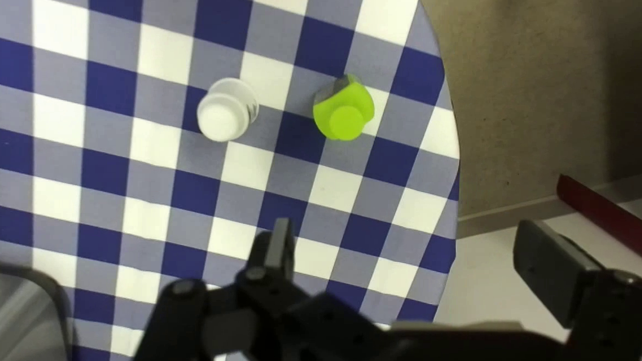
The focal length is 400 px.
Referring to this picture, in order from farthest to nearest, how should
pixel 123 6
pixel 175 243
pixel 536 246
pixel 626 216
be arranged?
1. pixel 626 216
2. pixel 175 243
3. pixel 123 6
4. pixel 536 246

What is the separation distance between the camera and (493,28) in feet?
3.39

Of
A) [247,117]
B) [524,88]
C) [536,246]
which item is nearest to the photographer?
[536,246]

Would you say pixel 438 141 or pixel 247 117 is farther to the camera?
pixel 438 141

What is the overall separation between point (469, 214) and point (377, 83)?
980 mm

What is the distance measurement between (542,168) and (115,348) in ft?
3.79

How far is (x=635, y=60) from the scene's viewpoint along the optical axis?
3.486 feet

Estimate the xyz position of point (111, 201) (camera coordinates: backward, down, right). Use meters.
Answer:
(-0.397, 0.020, -0.205)

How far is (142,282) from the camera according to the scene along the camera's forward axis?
1.412 ft

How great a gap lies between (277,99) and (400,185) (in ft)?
0.46

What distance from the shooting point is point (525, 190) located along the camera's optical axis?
1.20 metres

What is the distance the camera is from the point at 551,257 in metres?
0.14

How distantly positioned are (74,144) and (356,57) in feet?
0.89

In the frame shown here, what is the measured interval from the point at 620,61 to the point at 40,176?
1.30 meters

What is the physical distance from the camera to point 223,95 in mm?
311

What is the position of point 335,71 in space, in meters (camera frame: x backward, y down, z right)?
(-0.348, -0.094, 0.013)

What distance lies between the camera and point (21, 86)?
0.36m

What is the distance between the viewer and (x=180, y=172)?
385mm

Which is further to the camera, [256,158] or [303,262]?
[303,262]

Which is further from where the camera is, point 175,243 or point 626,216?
point 626,216

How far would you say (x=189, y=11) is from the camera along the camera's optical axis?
0.33m

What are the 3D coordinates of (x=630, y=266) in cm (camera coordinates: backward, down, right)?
(-90.4, 19.6, 70.4)

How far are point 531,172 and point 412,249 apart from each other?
93.4 cm
